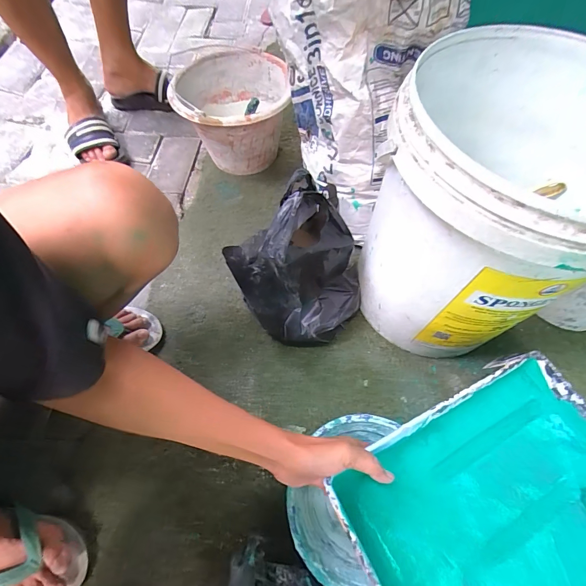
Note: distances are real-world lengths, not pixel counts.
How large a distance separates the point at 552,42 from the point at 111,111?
0.985 m

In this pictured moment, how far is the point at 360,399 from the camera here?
0.555 meters

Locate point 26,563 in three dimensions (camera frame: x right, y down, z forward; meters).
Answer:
(-0.324, 0.330, 0.414)

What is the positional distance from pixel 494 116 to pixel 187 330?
0.588 m

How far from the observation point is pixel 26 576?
1.346 ft

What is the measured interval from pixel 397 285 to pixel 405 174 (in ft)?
0.563

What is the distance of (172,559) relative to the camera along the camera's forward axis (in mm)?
443

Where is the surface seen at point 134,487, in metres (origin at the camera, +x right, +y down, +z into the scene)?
(-0.227, 0.278, 0.486)

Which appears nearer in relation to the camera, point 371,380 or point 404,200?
point 404,200

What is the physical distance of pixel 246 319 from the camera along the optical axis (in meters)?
0.612

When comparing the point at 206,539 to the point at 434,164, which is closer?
the point at 434,164

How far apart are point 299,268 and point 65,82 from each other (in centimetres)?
73.6

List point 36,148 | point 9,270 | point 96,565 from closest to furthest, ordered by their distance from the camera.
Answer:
point 9,270
point 96,565
point 36,148

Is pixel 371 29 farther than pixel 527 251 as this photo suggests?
Yes

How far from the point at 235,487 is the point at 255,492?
28 millimetres

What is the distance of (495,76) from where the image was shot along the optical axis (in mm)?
444

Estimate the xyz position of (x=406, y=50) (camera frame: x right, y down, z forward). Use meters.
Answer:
(0.141, -0.303, 0.424)

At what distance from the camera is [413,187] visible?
1.152ft

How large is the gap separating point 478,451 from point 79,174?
1.706 ft

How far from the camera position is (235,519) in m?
0.465

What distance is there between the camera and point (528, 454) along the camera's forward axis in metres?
0.417

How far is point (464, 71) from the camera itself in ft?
1.410

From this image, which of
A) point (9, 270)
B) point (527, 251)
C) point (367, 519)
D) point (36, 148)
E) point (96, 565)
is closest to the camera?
point (9, 270)
